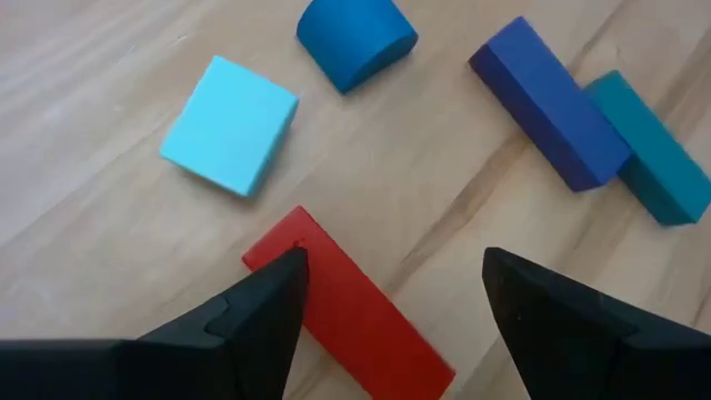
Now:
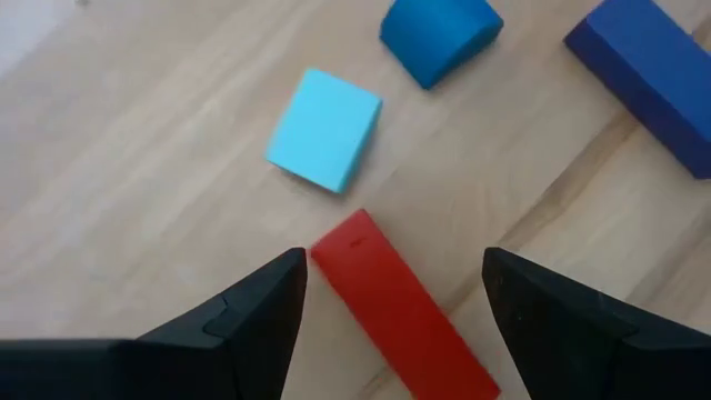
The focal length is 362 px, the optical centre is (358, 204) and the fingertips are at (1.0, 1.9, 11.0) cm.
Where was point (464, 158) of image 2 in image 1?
[379, 165]
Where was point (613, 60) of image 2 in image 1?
[511, 83]
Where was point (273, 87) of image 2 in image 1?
[173, 75]
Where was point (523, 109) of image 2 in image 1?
[434, 122]
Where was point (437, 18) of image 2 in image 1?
[355, 22]
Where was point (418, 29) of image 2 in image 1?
[336, 31]
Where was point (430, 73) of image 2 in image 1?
[347, 78]
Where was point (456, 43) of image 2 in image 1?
[373, 50]
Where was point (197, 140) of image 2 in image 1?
[67, 130]
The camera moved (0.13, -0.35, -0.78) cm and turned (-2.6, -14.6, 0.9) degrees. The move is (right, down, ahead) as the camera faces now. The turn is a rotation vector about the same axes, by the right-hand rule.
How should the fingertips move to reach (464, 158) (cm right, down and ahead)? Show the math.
In image 1: (379, 165)
Lens distortion: small
Corrected for the turn = (379, 165) rotated by (2.6, 14.6, -0.9) degrees = (475, 145)
Shift in y = 145 - 158 = -13 px
Pixels from centre = 145 - 204 = -59 px
Depth = (focal length * move down - pixels from centre * move ahead) / shift = (362 * (-0.35) - (-59) * (-0.78)) / (-13) = (-126.7 - 46.02) / (-13) = -172.72 / (-13) = 13.3 cm
Right of the camera = (x - centre x) * depth / focal length = (464 - 358) * 13.3 / 362 = 3.9 cm
Down from the camera = (y - centre y) * depth / focal length = (158 - 204) * 13.3 / 362 = -1.7 cm
From the fingertips = (right, down, depth) - fingertips = (3.9, -1.7, 13.3) - (1.0, 1.9, 11.0) = (2.9, -3.6, 2.3) cm
Would the fingertips close on that exact spot? no
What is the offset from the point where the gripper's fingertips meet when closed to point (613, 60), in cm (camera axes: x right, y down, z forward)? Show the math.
In image 1: (511, 83)
Lens distortion: small, but the point shifts too little to triangulate reliably
Depth by eye ~ 12.7 cm
Right of the camera ~ 9.1 cm
Down from the camera ~ -5.1 cm
From the fingertips = (right, down, depth) - fingertips = (9.1, -5.1, 12.7) - (1.0, 1.9, 11.0) = (8.1, -7.0, 1.7) cm
Would the fingertips close on that exact spot? no
